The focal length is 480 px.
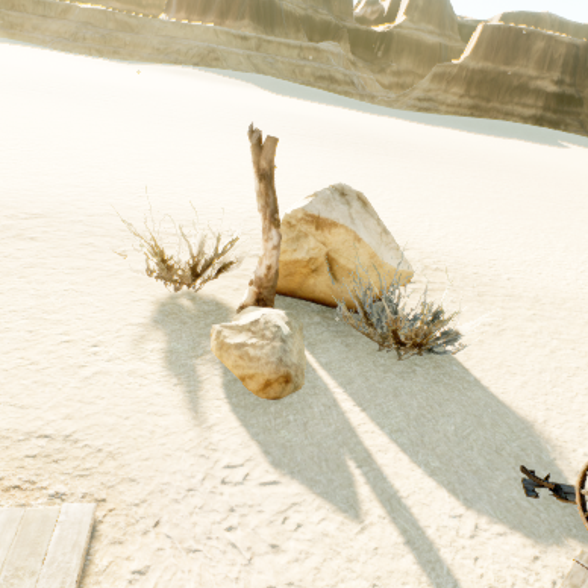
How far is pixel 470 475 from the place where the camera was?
14.3 ft

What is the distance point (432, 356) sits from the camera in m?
6.37

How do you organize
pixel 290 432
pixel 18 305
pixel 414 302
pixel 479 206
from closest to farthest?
pixel 290 432, pixel 18 305, pixel 414 302, pixel 479 206

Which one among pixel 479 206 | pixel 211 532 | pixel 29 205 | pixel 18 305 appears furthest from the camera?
pixel 479 206

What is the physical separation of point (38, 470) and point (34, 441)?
348mm

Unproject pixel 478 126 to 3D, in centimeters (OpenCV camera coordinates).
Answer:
(2635, -2365, 7119)

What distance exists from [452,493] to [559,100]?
93.1m

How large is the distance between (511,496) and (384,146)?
28.4m

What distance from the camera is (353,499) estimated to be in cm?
388

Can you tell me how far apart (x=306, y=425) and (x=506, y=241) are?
33.3 ft

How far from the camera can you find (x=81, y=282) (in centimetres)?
681

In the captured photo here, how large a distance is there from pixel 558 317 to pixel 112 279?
7.35 m

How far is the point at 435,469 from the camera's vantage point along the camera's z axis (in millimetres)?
4366

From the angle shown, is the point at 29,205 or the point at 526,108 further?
the point at 526,108

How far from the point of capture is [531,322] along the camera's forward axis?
800 cm

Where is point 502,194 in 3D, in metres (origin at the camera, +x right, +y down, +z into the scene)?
(8.45, -3.95, 19.98)

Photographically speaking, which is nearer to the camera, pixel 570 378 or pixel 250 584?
pixel 250 584

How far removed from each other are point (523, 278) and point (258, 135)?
6.95 m

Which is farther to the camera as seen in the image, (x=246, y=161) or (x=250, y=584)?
(x=246, y=161)

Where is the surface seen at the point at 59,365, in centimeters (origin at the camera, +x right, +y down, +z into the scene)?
(-241, 76, 496)

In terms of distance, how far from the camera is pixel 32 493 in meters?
3.48

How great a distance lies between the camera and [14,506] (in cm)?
335

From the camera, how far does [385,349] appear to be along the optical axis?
636cm
